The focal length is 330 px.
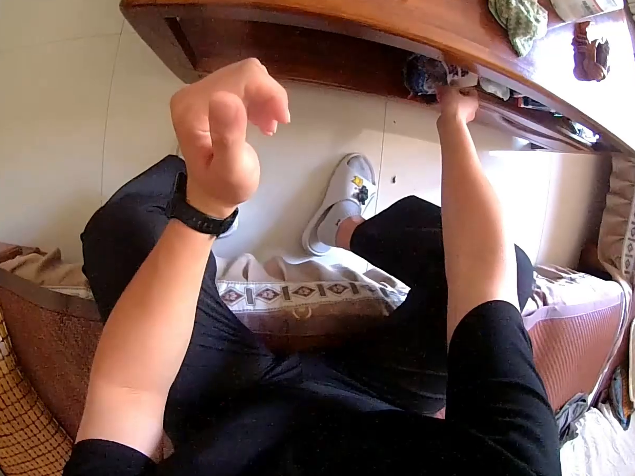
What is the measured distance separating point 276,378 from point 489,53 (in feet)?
2.048

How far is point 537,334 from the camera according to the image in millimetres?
706

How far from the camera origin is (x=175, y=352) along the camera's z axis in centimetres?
29.7

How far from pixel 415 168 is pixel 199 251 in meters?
0.778

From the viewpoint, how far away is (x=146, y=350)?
266mm

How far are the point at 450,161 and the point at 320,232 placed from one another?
44.2 centimetres

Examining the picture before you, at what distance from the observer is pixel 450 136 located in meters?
0.479

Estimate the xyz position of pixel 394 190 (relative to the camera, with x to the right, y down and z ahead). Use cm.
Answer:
(22.5, -13.6, 91.9)

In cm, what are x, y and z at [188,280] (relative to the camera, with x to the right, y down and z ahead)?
(-11.2, 3.9, 26.7)

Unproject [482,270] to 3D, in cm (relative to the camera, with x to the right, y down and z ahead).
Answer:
(18.6, 3.9, 33.1)

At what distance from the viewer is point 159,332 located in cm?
26.6

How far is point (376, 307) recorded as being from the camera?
0.639 m

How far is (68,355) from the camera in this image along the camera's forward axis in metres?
0.420

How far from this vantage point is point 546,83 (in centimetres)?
45.4

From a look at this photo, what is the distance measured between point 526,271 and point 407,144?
0.549m

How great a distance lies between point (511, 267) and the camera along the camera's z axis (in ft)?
1.093
